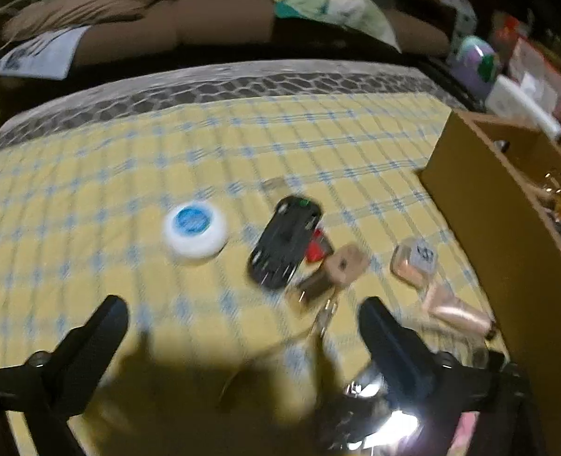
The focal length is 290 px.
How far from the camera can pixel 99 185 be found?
0.212 m

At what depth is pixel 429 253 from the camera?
0.198m

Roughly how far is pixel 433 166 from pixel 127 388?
11.90 inches

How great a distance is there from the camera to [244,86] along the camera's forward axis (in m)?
0.343

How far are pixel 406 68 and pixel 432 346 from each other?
0.550 meters

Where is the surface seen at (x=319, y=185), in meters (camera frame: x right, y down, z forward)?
(0.034, -0.037, 0.248)

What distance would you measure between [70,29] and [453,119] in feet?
3.084

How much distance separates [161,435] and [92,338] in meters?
0.091

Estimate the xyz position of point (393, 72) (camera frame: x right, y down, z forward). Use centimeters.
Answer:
(22.3, -28.8, 46.1)

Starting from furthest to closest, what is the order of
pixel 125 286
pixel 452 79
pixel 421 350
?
pixel 452 79 > pixel 125 286 > pixel 421 350

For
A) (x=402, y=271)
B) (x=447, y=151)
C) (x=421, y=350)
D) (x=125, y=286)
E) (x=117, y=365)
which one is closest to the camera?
(x=421, y=350)

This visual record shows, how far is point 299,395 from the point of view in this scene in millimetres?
144

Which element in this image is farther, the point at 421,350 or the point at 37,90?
the point at 37,90

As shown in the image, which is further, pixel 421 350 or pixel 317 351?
pixel 317 351

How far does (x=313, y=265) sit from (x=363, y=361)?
7.4 cm

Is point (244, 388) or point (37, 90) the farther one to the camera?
point (37, 90)

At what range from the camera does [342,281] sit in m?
0.176

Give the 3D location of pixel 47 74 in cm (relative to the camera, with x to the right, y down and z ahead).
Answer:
(-63.3, -42.9, 52.1)

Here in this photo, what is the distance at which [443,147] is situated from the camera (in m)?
0.227

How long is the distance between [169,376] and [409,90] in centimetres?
51.3

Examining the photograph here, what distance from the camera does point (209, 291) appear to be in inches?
6.86

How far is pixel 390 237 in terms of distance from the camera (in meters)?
0.224

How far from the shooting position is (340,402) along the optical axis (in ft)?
0.473
